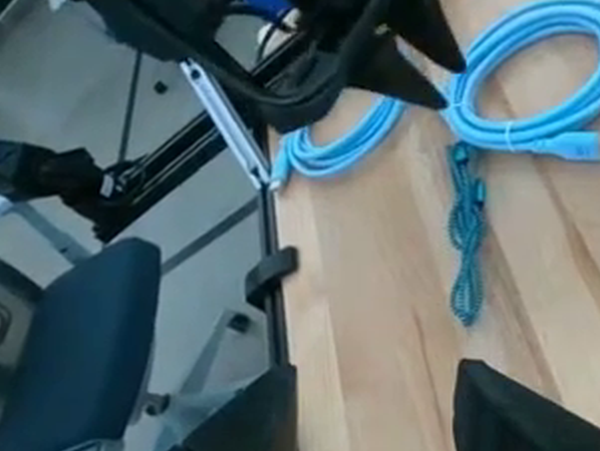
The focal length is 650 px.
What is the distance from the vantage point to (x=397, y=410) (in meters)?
0.411

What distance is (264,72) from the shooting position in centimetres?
74.6

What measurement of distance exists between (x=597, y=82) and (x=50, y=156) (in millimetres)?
610

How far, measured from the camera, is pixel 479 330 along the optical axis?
40.2cm

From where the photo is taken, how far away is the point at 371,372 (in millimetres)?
441

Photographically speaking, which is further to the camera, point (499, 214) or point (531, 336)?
point (499, 214)

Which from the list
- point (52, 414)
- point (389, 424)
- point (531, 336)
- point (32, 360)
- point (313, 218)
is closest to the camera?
point (531, 336)

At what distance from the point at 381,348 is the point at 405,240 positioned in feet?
0.288

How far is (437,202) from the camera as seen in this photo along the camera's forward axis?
0.487m

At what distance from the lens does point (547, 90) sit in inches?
18.62

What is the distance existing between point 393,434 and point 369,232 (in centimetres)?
17.2

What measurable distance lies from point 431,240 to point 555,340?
13.0 centimetres

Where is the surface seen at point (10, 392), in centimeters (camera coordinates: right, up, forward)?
(-69.9, -40.5, 154.8)

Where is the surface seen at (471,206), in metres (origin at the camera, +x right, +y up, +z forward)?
(0.118, 0.012, 0.447)

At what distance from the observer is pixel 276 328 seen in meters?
0.536

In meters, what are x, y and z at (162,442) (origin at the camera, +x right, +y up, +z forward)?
(-0.371, -0.587, 1.718)

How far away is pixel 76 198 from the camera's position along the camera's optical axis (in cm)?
80.5

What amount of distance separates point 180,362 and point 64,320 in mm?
477

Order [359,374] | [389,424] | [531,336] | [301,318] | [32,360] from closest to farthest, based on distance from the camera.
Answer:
1. [531,336]
2. [389,424]
3. [359,374]
4. [301,318]
5. [32,360]

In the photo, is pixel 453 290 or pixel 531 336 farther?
pixel 453 290

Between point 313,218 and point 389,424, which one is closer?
point 389,424

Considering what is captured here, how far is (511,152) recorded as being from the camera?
464 millimetres

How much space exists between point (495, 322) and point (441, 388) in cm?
5.3
